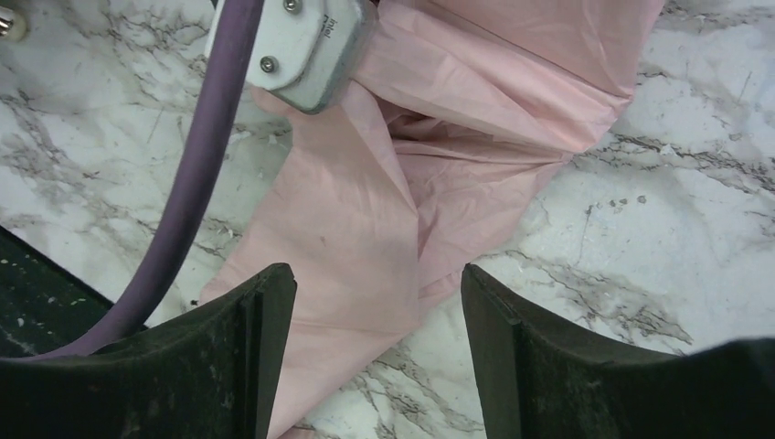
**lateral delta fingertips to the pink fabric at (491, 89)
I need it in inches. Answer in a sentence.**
The lateral move that lines the hand up with the pink fabric at (491, 89) is 2.0 in to the right.

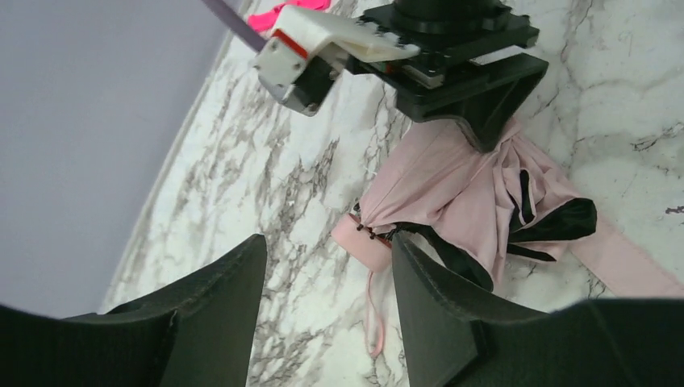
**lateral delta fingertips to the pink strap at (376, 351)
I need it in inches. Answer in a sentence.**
The lateral move that lines the hand up with the pink strap at (376, 351) is 1.3 in to the right.

